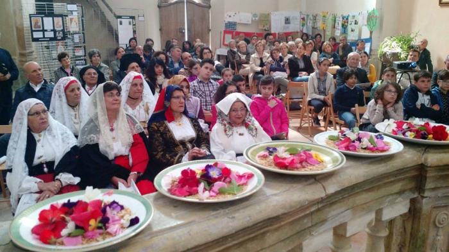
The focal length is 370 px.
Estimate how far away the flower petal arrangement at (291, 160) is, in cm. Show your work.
Endpoints: (256, 156), (324, 161)
True size ≈ 28.1 cm
Size in the image = sqrt((324 - 256)^2 + (161 - 156)^2) = 68 px
Distance from the camera = focal length * true size / size in the image = 370 * 28.1 / 68 = 152.9 cm
